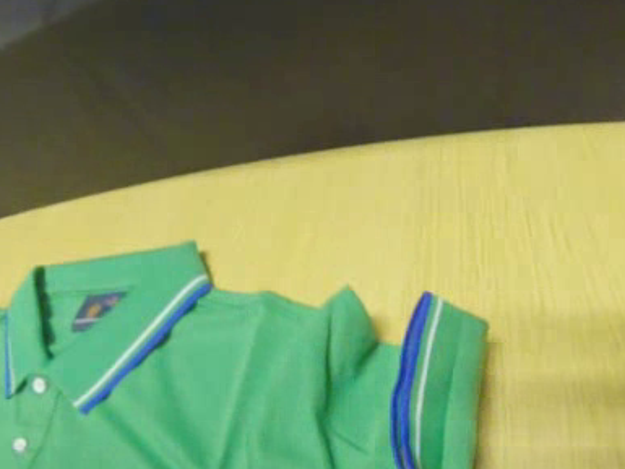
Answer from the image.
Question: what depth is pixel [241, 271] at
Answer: 301 millimetres

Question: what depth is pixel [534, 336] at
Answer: 200 millimetres

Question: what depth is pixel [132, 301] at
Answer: 297 millimetres

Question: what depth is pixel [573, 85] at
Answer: 295 millimetres

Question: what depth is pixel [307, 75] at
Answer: 326 millimetres

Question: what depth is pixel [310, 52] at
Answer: 310 millimetres

